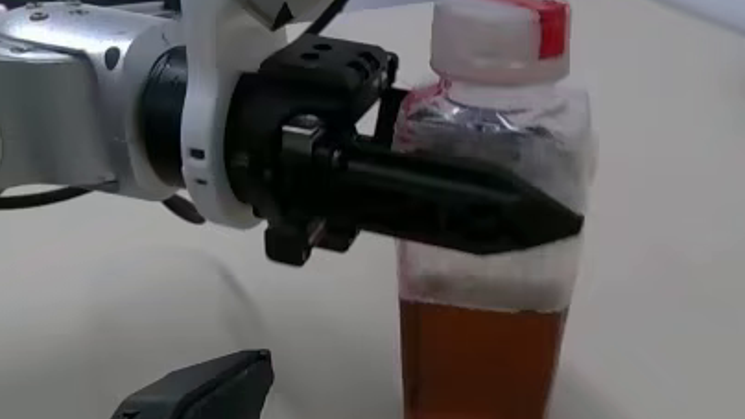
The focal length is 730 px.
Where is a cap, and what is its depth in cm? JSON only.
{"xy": [495, 35], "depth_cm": 19.9}
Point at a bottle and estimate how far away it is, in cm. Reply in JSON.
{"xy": [482, 322], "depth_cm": 24.3}
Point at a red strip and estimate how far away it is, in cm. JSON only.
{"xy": [552, 10], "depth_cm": 20.2}
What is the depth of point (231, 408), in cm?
8.8
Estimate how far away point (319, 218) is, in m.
0.235
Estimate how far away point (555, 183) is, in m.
0.209
